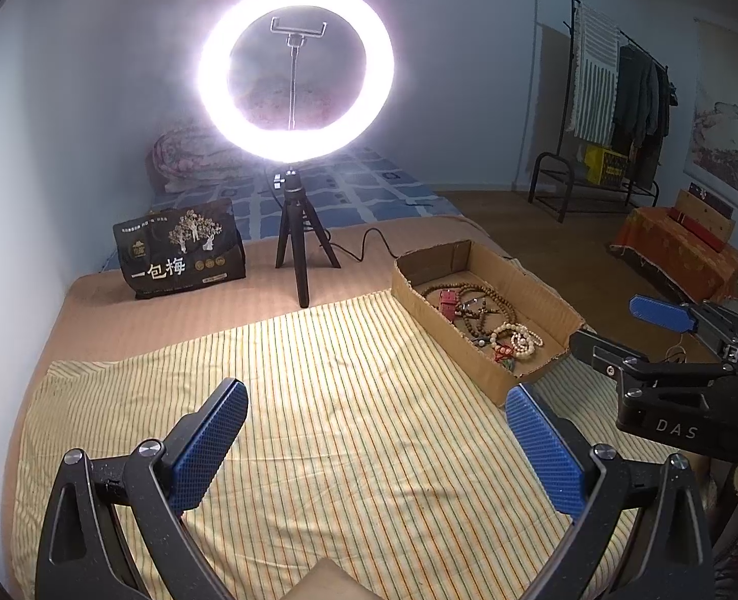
The z-distance from the camera to the spot at (179, 190) is 100.8 cm.
The spot at (161, 329) lies at roughly 42.3 cm from the camera.
The spot at (487, 443) and the spot at (622, 292) differ in depth, and the closer of them is the spot at (487, 443).
Between the spot at (594, 455) and the spot at (613, 393), the more distant from the lens is the spot at (613, 393).
The spot at (594, 455) and the spot at (613, 393) are 40.3 cm apart.
The spot at (309, 375) has a depth from the camera of 37.2 cm.
The distance of the spot at (179, 190) from the spot at (622, 292) is about 192.7 cm.
